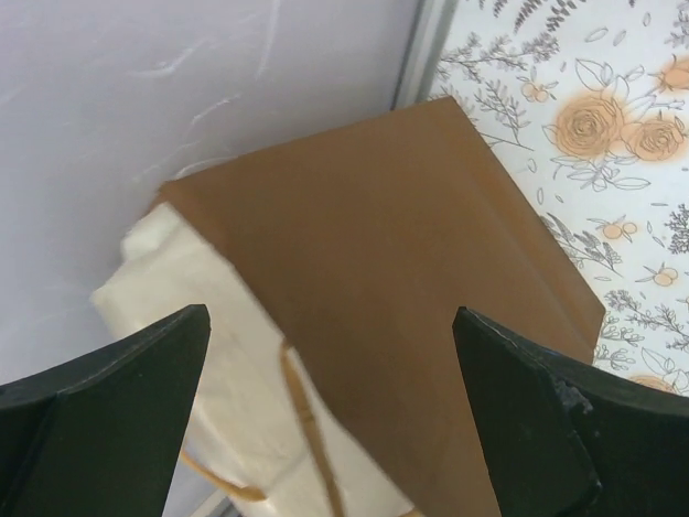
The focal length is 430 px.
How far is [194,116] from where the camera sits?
0.757ft

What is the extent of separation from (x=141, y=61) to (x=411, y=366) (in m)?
0.180

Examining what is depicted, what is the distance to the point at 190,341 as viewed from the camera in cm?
12.9

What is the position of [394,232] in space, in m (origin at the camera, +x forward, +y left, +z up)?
(0.217, -0.025, 0.013)

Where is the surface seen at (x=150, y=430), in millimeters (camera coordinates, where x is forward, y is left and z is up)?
(101, 47, -41)

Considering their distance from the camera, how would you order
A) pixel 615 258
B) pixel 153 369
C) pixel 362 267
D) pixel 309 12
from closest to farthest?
pixel 153 369 < pixel 362 267 < pixel 309 12 < pixel 615 258

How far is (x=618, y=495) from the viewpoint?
6.5 cm

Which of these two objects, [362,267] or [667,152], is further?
[667,152]

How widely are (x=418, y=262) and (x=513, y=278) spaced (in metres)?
0.083

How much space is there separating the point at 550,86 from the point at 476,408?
0.869 ft

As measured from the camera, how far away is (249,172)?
17.8 centimetres

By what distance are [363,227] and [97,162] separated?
12.8 cm

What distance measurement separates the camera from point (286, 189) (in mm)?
186

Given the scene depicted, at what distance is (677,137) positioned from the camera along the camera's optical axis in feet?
0.908

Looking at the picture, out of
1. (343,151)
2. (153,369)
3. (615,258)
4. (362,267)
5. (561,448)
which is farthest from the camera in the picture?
(615,258)

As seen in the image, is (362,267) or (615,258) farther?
(615,258)

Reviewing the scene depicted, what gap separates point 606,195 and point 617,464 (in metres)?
0.298

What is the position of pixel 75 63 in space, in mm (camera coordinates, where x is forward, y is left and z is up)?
(170, 108, 78)

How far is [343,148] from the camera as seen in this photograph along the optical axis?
0.740 ft

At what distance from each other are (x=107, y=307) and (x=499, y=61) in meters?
0.308

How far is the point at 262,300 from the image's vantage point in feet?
0.492

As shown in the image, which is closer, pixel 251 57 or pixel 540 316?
pixel 251 57

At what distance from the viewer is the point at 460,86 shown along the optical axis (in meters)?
0.339
